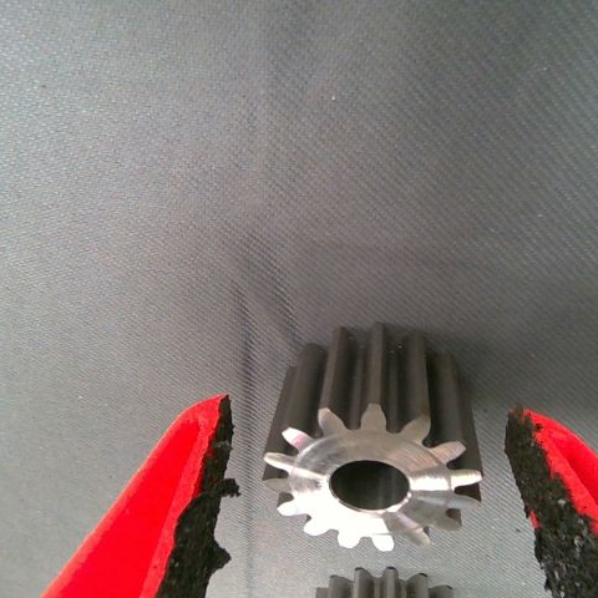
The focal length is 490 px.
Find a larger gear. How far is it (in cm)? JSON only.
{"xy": [373, 451], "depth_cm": 8.3}
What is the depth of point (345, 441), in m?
0.082
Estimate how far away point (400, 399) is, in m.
0.088
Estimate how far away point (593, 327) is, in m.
0.100
